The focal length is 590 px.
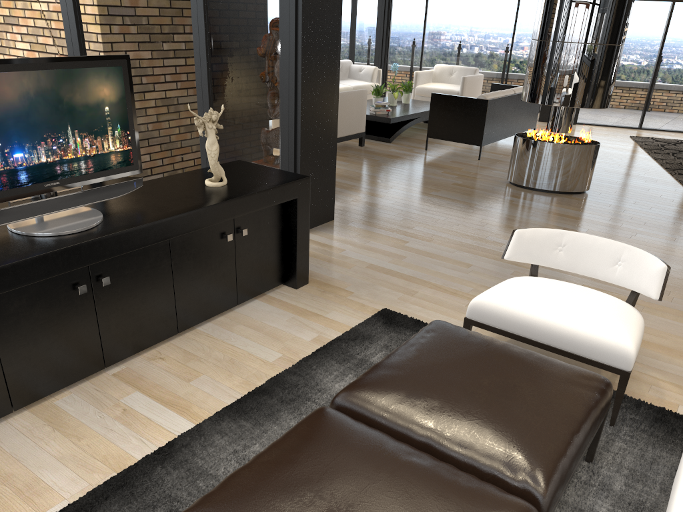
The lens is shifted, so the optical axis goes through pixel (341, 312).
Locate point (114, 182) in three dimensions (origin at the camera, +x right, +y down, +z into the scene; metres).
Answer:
(-1.14, -0.65, 2.95)

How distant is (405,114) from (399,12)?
4393mm

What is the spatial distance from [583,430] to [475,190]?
4704 mm

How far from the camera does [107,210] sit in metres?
2.94

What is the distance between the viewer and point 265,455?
1811 mm

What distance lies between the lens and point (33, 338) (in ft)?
8.48

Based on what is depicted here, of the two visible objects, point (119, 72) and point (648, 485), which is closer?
point (648, 485)

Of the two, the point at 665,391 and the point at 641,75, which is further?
the point at 641,75

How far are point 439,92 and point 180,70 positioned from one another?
25.0ft

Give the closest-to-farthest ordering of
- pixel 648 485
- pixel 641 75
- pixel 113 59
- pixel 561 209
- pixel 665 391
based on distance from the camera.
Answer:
pixel 648 485
pixel 113 59
pixel 665 391
pixel 561 209
pixel 641 75

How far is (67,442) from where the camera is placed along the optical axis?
250 centimetres

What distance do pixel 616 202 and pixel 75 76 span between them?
17.8ft

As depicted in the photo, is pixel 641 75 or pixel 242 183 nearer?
pixel 242 183

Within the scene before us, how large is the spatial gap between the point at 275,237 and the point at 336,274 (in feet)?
2.10

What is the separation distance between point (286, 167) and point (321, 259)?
84 cm

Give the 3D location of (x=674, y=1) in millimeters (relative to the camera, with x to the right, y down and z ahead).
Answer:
(5399, -5049, 9542)

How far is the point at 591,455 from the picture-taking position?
2485 mm

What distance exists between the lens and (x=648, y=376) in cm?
316

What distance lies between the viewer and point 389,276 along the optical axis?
166 inches

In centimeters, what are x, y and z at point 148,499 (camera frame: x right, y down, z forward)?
(-73, 70, 221)

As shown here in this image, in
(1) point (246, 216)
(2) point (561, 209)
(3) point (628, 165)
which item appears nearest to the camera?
(1) point (246, 216)

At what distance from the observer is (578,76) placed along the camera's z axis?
5.83 meters

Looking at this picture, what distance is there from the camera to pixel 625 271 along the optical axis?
300 cm
